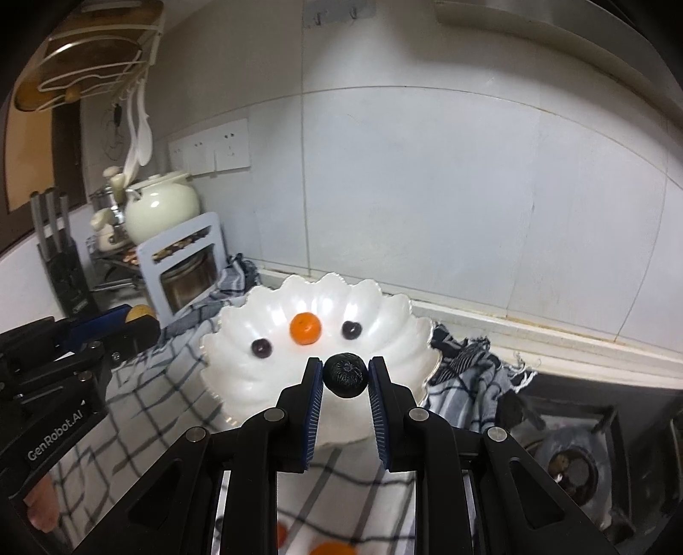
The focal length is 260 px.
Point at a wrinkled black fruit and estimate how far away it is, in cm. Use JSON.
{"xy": [345, 375], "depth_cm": 11.6}
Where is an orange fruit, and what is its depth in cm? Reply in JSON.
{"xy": [305, 328], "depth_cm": 35.6}
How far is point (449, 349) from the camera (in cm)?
34.2
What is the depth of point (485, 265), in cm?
33.5
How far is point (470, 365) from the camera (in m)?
0.296
